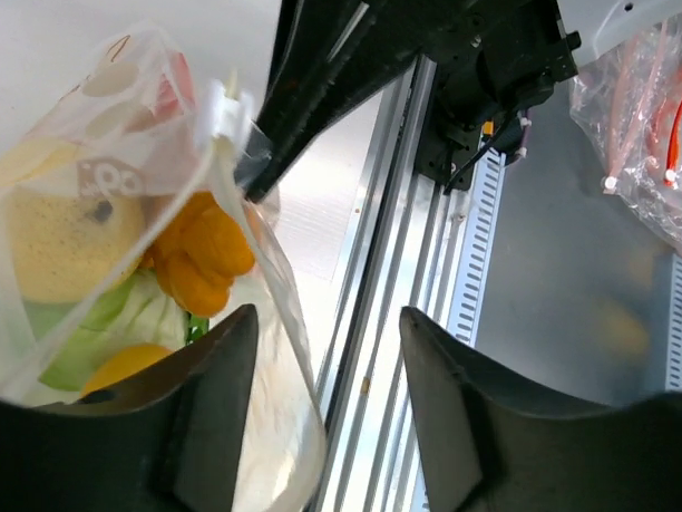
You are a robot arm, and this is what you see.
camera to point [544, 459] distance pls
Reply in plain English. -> Approximately 0.053 m.
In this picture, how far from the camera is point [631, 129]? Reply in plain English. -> The depth is 0.563 m.
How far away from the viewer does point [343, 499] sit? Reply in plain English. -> Around 0.372 m.
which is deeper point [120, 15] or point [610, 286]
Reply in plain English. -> Point [610, 286], it's more distant.
